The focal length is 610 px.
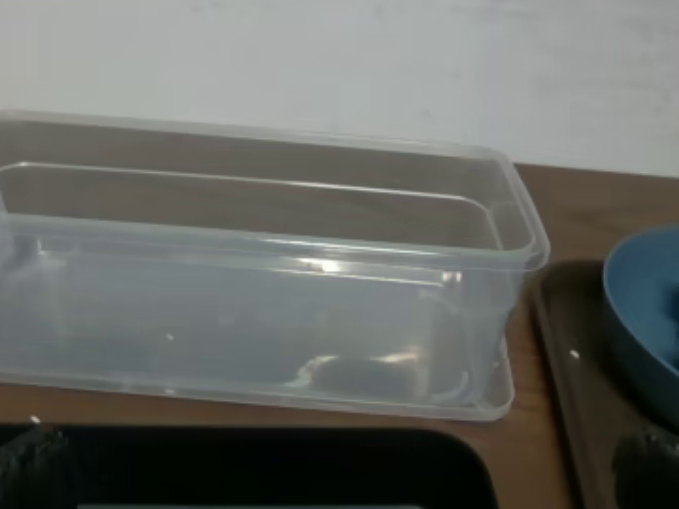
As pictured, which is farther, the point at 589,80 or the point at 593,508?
the point at 589,80

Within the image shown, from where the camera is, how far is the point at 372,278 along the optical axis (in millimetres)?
277

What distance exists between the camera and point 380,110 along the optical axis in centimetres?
58.8

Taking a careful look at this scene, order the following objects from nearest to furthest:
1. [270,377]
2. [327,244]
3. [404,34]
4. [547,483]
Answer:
[327,244]
[547,483]
[270,377]
[404,34]

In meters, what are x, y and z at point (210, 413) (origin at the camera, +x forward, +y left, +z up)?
(0.317, 0.066, -0.082)

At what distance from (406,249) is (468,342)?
6.5 cm

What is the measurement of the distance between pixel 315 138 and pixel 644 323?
0.238m

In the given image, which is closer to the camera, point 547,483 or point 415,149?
point 547,483

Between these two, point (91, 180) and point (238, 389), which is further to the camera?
point (91, 180)

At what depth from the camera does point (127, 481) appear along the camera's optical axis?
0.262 m

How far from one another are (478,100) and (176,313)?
1.270 ft

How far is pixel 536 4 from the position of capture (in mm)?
524

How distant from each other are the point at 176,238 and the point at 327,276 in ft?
0.225

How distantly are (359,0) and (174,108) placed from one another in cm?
21.0

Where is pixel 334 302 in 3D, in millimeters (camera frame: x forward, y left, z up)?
(288, 2, -22)

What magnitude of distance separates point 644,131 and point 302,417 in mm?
448

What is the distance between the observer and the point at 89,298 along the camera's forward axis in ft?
0.970

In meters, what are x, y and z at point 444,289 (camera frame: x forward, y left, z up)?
(0.279, -0.047, -0.016)

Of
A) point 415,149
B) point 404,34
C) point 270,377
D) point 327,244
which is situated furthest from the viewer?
point 404,34

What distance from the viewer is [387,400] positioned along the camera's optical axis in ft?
1.057

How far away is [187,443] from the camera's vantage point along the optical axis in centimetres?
25.4

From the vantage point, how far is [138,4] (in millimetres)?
557

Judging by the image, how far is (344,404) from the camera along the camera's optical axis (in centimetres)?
32.0
